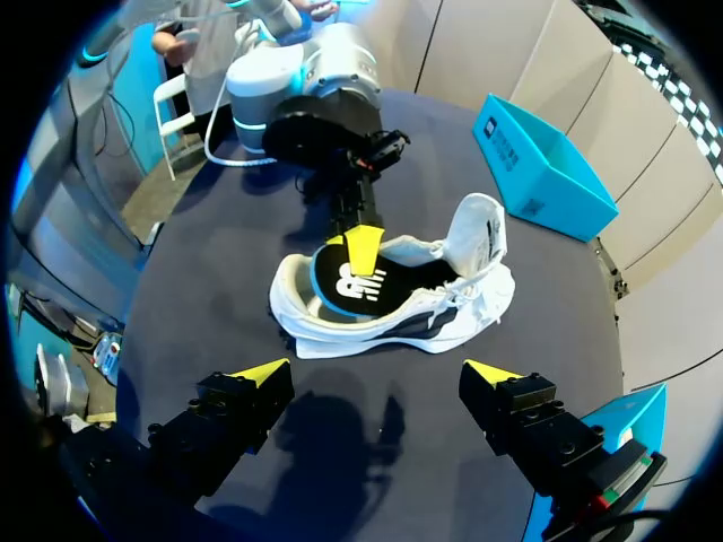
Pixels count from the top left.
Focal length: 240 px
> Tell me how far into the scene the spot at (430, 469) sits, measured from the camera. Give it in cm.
20.5 centimetres
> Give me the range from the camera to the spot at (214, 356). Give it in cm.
22.5 centimetres
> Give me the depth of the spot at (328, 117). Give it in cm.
15.4 centimetres
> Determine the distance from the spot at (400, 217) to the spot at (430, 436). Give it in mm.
309 millimetres
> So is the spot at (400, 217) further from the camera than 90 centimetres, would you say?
No
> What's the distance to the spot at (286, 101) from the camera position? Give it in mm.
145 millimetres
